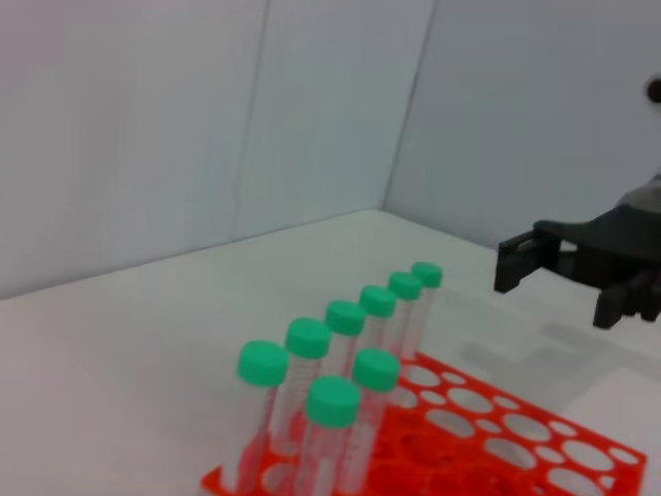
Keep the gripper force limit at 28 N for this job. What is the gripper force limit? The gripper force limit is 28 N.
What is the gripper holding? Nothing, it's empty.
For this image, is the camera closer to pixel (540, 114) or not, when compared with pixel (434, 448)? no
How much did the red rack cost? Can't tell from the photo.
For my depth test, please say which of pixel (251, 247) and pixel (577, 200) is the farther object. pixel (577, 200)
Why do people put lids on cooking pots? A lid keeps heat and steam in, so food cooks faster.
I'd like the distance from the camera to the rack at (496, 443). approximately 37.1 cm
Estimate depth: pixel (620, 402). approximately 55.9 cm
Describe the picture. A black gripper is near a red rack with holes that holds several clear tubes with green caps, on a white surface with pale walls behind.
